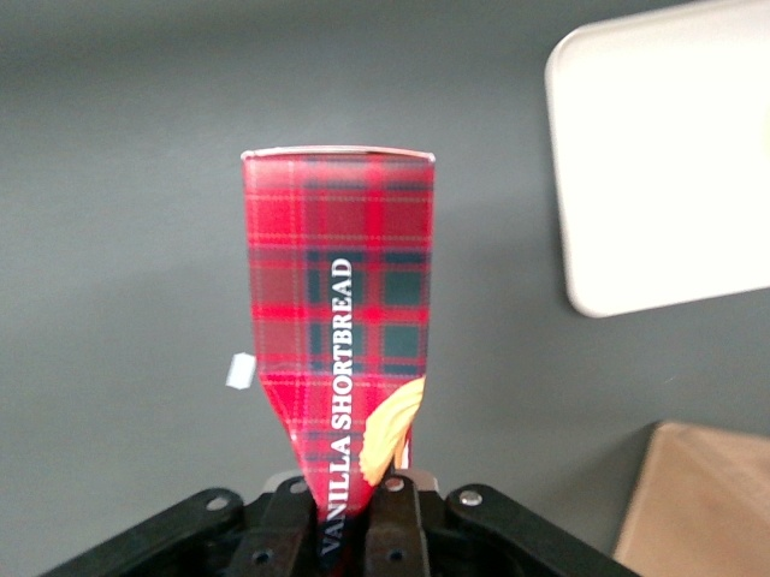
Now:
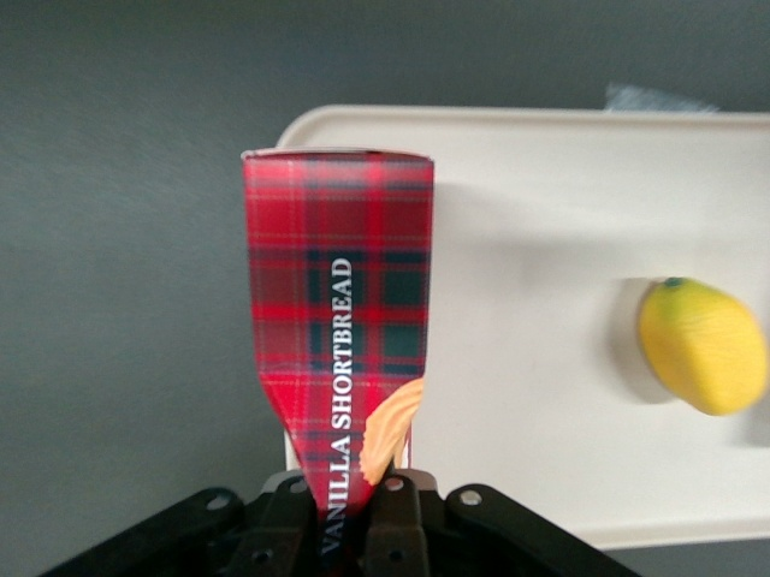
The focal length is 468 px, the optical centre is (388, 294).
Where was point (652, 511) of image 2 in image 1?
out of view
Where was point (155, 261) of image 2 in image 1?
[478, 140]
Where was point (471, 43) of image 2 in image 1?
out of view
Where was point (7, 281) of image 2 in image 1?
hidden
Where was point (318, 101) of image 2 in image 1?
[564, 24]
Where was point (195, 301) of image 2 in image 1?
[502, 161]
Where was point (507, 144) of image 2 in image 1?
[684, 24]
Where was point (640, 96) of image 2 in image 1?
out of view
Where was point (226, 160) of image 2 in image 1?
[514, 71]
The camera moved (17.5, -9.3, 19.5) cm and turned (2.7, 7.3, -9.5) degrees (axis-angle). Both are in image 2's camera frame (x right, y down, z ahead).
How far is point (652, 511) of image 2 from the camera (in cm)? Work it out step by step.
In image 1: out of view, so can't triangulate
Depth: about 31.5 cm
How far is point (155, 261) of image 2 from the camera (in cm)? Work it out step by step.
In image 1: (478, 140)
Lens distortion: small
With the camera's turn undone = (478, 140) rotated by (-2.7, -7.3, 9.5) degrees = (438, 178)
Disparity in x = 438 - 155 = 283 px
Pixels from centre = 438 - 388 = 50 px
Depth = (focal length * move right - pixels from centre * move ahead) / disparity = (468 * 17.5 - 50 * 19.5) / 283 = (8190 - 975) / 283 = 7215 / 283 = 25.5 cm
